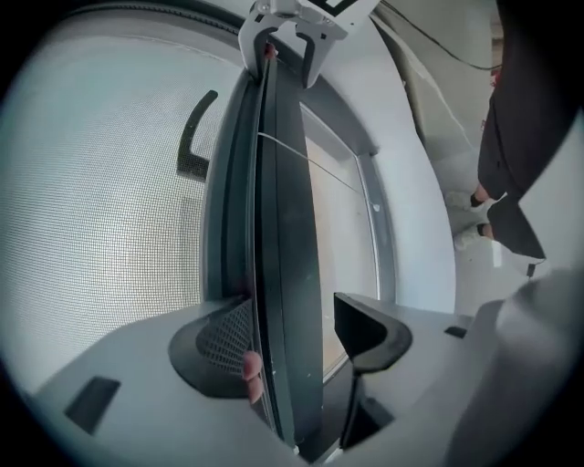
(1) distance from camera to the spot at pixel (234, 204)?
Solution: 10.2 centimetres
(2) Can you tell how far the spot at pixel (359, 119) is from the camera?
Solution: 47.9 centimetres
(3) Check which of the spot at pixel (390, 236) and the spot at pixel (189, 235) is farther from the camera.
Solution: The spot at pixel (390, 236)
(4) Along the viewing direction, how far away is the spot at pixel (174, 163)?
Solution: 11.7 centimetres
(5) Say how far the spot at pixel (359, 119) is from the spot at pixel (234, 204).
Solution: 70.2 centimetres
(6) I need the actual distance from the spot at pixel (288, 303) to the spot at pixel (390, 236), not the on-screen one.
Solution: 65.1 centimetres
(7) How far would I have to move to get from the spot at pixel (189, 235) to the spot at pixel (174, 163) in a straight line?
Solution: 8.5 centimetres
(8) For my depth test, please say which of the spot at pixel (222, 244) and the spot at pixel (288, 303) is the farther object.
Solution: The spot at pixel (288, 303)
